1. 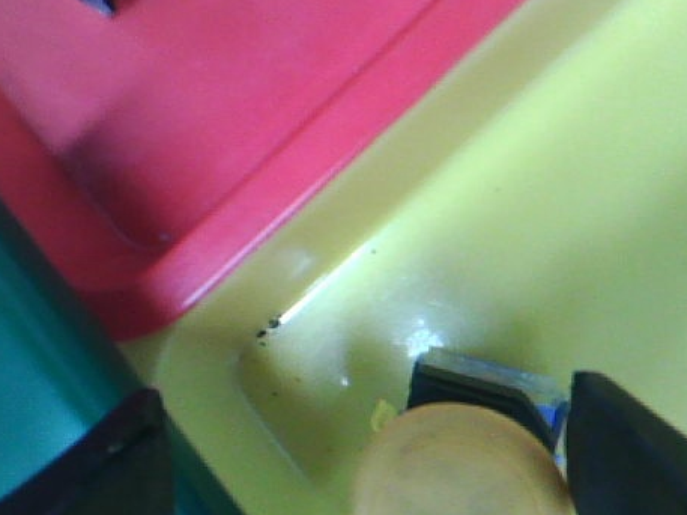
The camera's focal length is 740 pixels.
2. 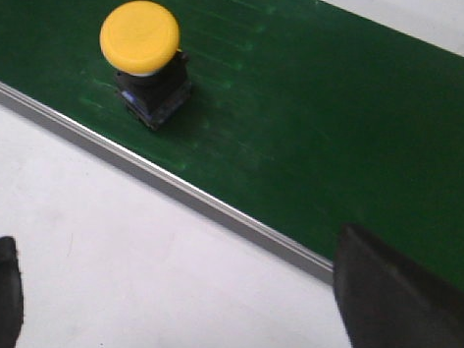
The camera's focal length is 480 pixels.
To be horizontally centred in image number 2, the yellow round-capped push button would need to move right.
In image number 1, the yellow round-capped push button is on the right.
